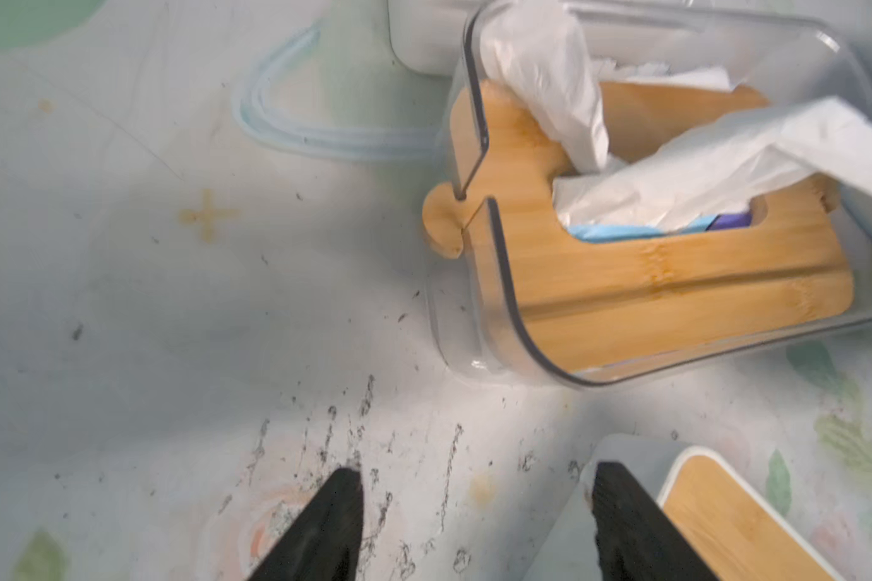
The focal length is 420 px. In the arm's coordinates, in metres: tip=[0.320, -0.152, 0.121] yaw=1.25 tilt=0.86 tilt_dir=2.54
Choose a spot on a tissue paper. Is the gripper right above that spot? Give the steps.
Tissue paper: pixel (739, 158)
Going straight down, the gripper lands at: (405, 433)
Offset right in the image ≈ 0.079 m
Offset up in the image ≈ 0.078 m
Image right, in the arm's axes = (cos(yaw), sin(yaw)) = (cos(1.25), sin(1.25)) = (0.315, 0.949)
Image up, in the arm's axes = (-sin(yaw), cos(yaw)) = (-0.949, 0.315)
Move = offset right · image right + offset up · image up = 0.079 · (0.315, 0.949) + 0.078 · (-0.949, 0.315) = (-0.049, 0.100) m
New position = tip + move = (0.320, -0.152) + (-0.049, 0.100) = (0.271, -0.052) m
Length of the move = √((-0.049)² + 0.100²) = 0.111 m
Lined up (within 0.02 m)? 0.111 ≥ 0.02, so no
